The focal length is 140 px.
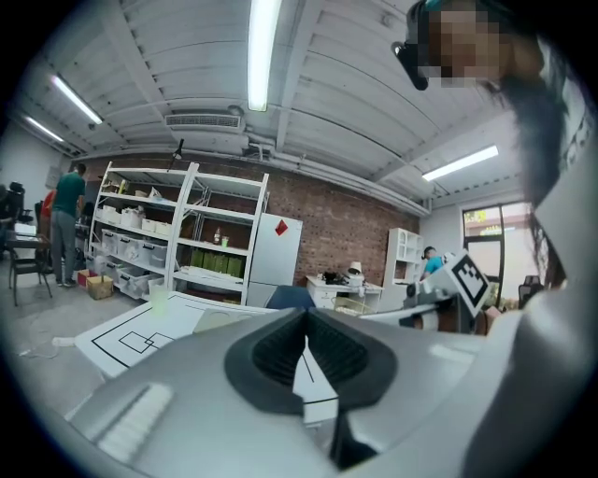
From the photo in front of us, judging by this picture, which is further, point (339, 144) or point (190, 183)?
point (339, 144)

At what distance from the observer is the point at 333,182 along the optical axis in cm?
243.0

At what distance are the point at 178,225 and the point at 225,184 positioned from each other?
0.790 metres

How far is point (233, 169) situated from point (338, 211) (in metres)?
2.044

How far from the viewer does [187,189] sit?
1413mm

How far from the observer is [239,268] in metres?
1.702

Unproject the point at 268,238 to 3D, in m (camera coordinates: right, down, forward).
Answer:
(-0.380, -0.001, 1.628)

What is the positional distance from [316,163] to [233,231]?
1683 mm

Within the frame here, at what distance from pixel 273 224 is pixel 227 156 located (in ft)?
5.097

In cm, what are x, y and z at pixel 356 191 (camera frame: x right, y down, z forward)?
(113.0, -95.6, 268.4)

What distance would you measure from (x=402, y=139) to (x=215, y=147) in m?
2.897

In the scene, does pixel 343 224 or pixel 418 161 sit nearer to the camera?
pixel 418 161

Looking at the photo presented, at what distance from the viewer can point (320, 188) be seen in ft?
8.203

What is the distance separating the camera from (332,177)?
2.278 m

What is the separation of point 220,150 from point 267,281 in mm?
2262

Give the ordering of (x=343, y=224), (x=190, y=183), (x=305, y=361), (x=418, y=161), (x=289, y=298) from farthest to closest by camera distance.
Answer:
(x=343, y=224) > (x=418, y=161) > (x=190, y=183) > (x=289, y=298) > (x=305, y=361)

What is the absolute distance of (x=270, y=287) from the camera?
63.40 inches

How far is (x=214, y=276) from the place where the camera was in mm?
1524

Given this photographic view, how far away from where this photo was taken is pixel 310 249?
239.1 centimetres

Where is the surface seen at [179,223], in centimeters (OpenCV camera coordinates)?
(-144.8, -18.0, 137.8)

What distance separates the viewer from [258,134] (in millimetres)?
1971

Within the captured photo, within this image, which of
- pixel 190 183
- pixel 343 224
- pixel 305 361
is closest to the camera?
pixel 305 361

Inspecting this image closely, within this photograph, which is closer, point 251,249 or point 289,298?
point 289,298
